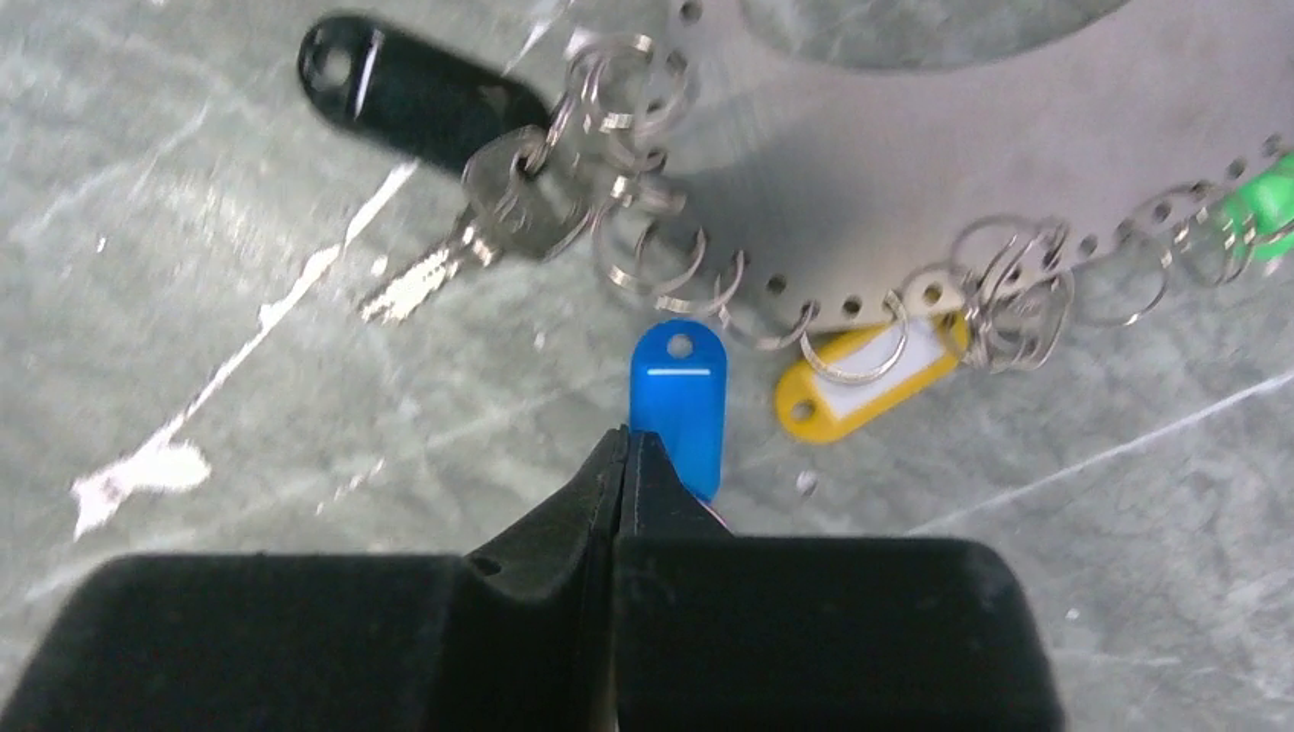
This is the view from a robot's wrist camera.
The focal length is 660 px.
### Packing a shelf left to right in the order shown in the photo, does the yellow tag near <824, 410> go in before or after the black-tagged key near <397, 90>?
after

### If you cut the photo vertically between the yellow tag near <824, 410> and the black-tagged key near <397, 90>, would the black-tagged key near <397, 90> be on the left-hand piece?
yes

